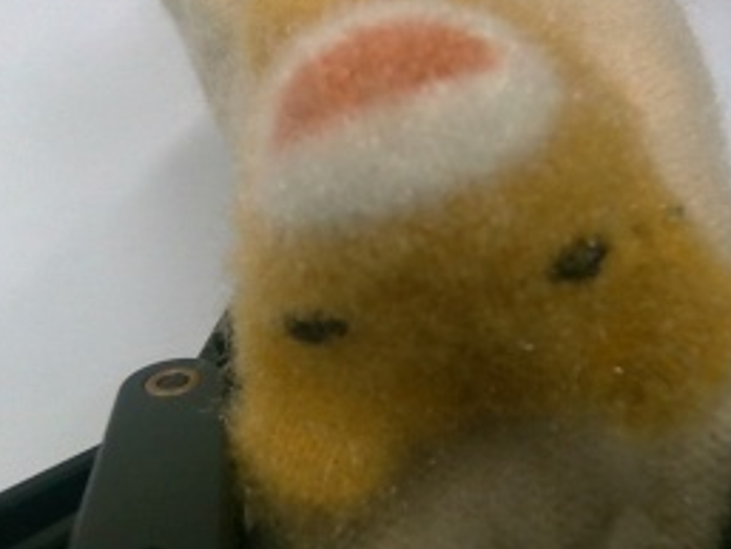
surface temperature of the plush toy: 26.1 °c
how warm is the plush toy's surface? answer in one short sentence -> the plush toy's surface is at 26.1 °c.
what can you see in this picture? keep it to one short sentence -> a fuzzy stuffed toy, a dark gripper part and a plain pale surface behind them.
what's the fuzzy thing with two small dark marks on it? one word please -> plush
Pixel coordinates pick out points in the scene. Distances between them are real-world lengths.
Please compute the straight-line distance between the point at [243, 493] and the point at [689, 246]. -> 54 millimeters
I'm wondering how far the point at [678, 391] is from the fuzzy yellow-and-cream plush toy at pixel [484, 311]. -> 22 millimeters
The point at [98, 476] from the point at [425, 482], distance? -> 34 millimeters
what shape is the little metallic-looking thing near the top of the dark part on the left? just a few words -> a round ring
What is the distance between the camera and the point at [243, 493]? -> 68 millimeters
